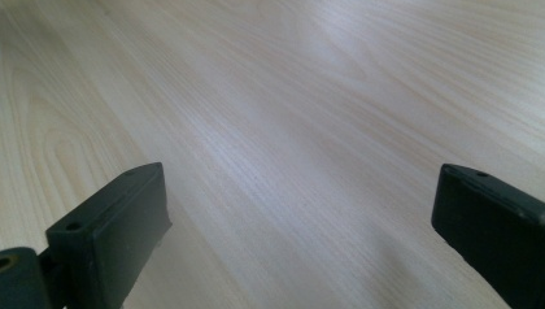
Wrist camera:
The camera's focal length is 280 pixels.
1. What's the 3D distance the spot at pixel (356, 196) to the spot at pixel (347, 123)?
4.3 centimetres
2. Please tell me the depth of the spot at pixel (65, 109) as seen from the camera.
18.0 centimetres
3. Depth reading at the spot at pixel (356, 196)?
13.4 centimetres
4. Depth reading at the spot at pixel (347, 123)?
15.6 centimetres
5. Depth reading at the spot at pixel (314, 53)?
18.9 centimetres
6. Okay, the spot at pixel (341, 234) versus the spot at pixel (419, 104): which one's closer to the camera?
the spot at pixel (341, 234)
